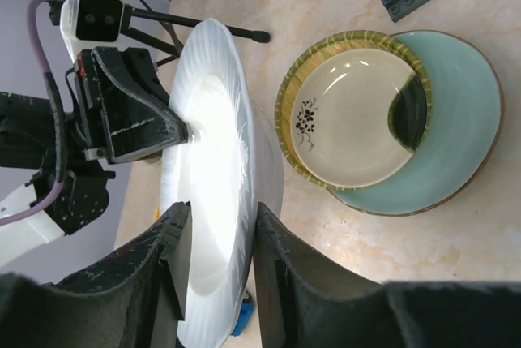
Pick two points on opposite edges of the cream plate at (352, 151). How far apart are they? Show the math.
Actual size: about 15.2 cm
Edge pixels: (343, 187), (365, 48)
Apparent size = sqrt((365 - 343)^2 + (187 - 48)^2) = 141 px
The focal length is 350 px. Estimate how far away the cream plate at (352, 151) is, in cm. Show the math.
Depth = focal length * actual size / apparent size = 350 * 15.2 / 141 = 37.7 cm
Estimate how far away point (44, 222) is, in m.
0.371
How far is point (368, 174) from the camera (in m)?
0.369
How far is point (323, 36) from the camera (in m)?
0.479
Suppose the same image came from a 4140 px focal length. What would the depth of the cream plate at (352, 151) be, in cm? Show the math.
Depth = focal length * actual size / apparent size = 4140 * 15.2 / 141 = 446.3 cm
